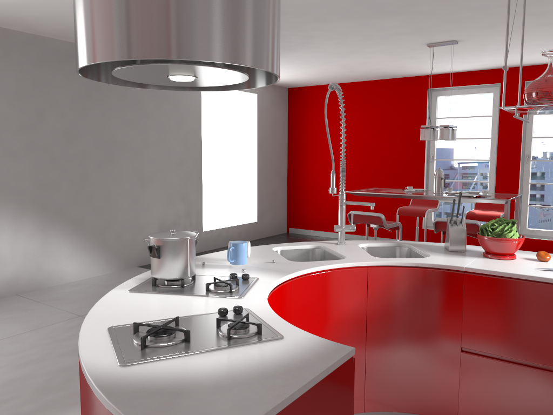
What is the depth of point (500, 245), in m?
2.436
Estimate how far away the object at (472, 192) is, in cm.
530.0
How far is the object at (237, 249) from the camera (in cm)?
235.0
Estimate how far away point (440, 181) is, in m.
5.155
